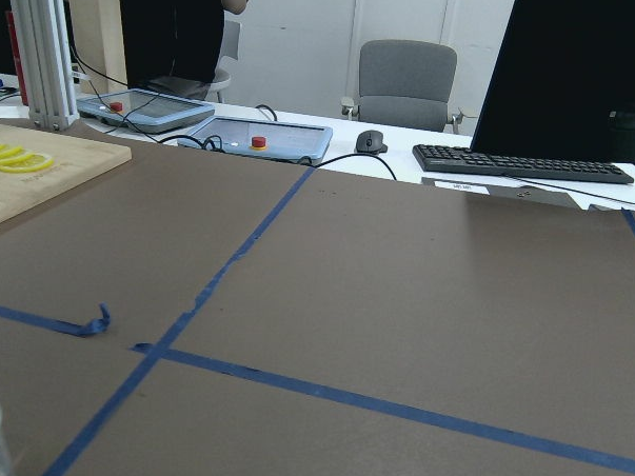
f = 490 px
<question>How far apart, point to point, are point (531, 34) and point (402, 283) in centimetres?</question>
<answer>38.0 centimetres</answer>
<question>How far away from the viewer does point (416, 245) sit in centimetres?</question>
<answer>49.6 centimetres</answer>
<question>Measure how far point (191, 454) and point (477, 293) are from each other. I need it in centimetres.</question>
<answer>27.4 centimetres</answer>
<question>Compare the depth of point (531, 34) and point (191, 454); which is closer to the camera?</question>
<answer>point (191, 454)</answer>
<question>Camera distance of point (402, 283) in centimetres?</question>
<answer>43.3 centimetres</answer>
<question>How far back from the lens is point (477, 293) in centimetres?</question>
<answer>42.8 centimetres</answer>
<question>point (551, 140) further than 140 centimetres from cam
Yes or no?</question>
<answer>no</answer>
